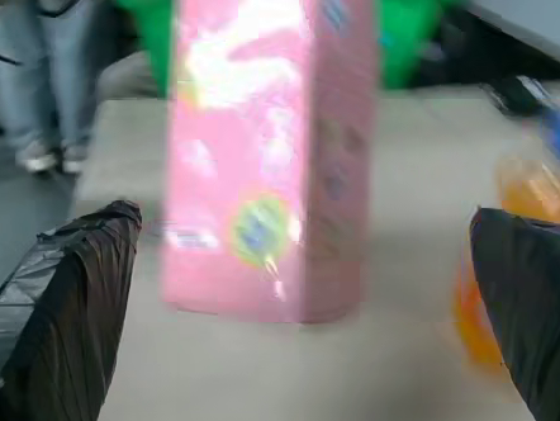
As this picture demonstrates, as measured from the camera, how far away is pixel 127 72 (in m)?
0.720

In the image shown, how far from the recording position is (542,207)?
0.822 ft

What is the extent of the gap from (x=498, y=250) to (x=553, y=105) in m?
0.554

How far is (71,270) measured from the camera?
0.226 ft

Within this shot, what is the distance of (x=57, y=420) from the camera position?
0.212ft

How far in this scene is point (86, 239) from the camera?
0.076 metres

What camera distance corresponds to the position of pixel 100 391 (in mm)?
79

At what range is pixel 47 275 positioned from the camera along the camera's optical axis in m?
0.067

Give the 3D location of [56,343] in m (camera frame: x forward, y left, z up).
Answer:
(0.063, 0.028, -0.017)

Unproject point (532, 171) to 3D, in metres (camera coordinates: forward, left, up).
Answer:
(0.257, -0.127, 0.020)

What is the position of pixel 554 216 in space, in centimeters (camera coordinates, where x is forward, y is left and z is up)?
(24.9, -13.2, -0.3)

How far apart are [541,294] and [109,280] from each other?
0.229 ft

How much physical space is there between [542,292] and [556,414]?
0.018 meters

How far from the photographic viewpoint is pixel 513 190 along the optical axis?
26.4 centimetres

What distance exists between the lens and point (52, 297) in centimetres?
6.4
